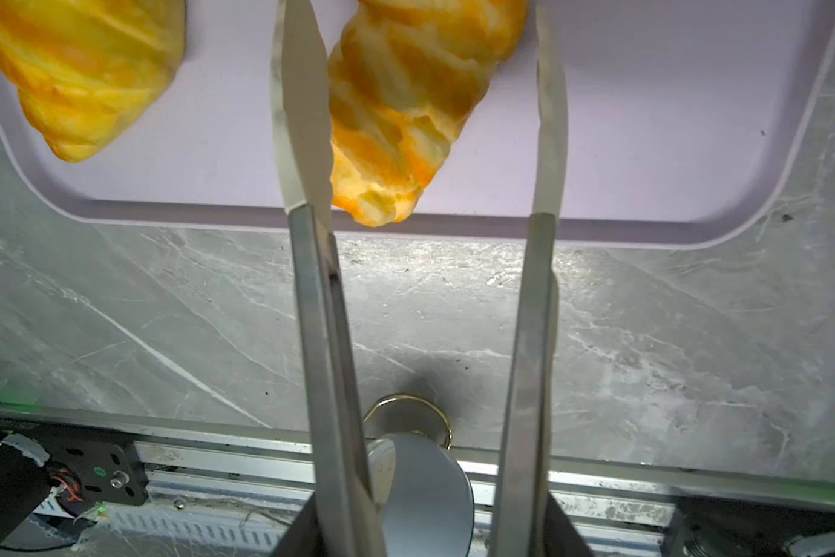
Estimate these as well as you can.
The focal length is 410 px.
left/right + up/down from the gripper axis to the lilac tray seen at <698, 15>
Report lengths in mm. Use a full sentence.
To line the gripper up with the lilac tray seen at <698, 15> in its own frame, it should move 110 mm right and 101 mm up.
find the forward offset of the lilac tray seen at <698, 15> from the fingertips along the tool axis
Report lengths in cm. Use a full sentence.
In the gripper's forward direction, the gap from the tips to the lilac tray seen at <698, 15> measures 13 cm.
